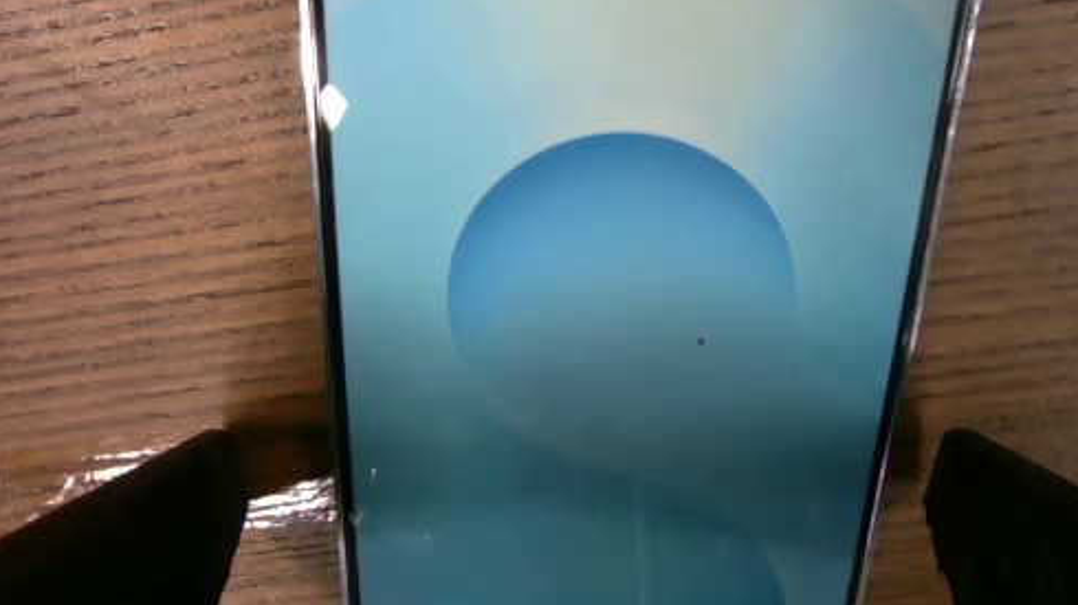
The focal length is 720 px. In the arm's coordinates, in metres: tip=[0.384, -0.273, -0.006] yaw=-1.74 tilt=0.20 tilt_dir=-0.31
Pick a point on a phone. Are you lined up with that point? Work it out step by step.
Phone: at (639, 60)
Going straight down, the gripper lands at: (585, 468)
Gap right in the picture ≈ 0.005 m
Gap up in the picture ≈ 0.054 m
Picture right, in the arm's axes = (cos(yaw), sin(yaw)) = (cos(-1.74), sin(-1.74)) = (-0.168, -0.986)
Picture up, in the arm's axes = (-sin(yaw), cos(yaw)) = (0.986, -0.168)
Move = gap right × picture right + gap up × picture up = 0.005 × (-0.168, -0.986) + 0.054 × (0.986, -0.168) = (0.052, -0.014) m
Target = tip + move = (0.384, -0.273) + (0.052, -0.014) = (0.436, -0.287) m
Length of the move = √(0.052² + (-0.014)²) = 0.054 m
Lined up (within 0.02 m)? 0.054 ≥ 0.02, so no
